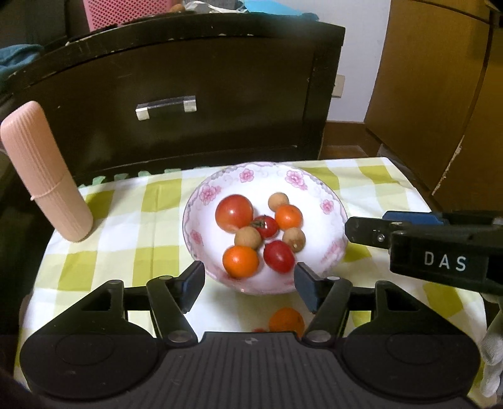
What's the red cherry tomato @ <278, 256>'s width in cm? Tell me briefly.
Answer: Looks like 2.9 cm.
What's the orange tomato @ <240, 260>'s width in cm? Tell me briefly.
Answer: Looks like 3.4 cm.
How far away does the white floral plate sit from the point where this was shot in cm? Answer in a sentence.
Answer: That's 31.5 cm.
